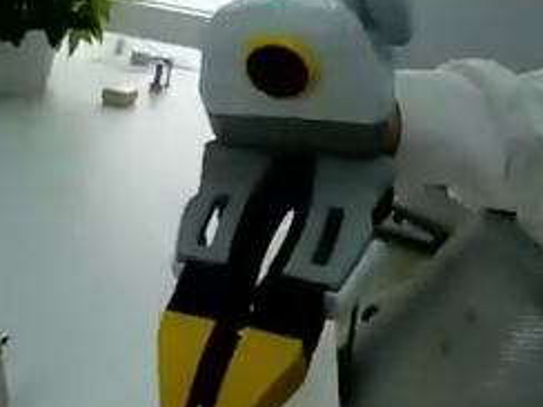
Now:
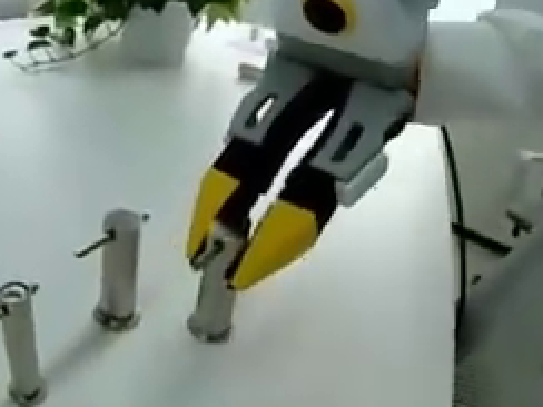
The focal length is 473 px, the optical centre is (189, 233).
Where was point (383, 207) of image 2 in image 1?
hidden
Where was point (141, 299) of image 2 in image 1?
out of view
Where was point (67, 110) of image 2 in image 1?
out of view
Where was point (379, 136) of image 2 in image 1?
moved
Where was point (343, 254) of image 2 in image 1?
hidden
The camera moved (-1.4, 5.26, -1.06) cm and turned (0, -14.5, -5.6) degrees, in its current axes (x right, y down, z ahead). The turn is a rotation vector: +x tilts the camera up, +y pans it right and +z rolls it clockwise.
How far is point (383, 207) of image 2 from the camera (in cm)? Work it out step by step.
Match in image 1: hidden, so can't triangulate
Depth by eye ≈ 45.8 cm
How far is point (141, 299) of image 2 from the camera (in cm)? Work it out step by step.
Match in image 1: out of view, so can't triangulate
Depth by eye ≈ 28.3 cm
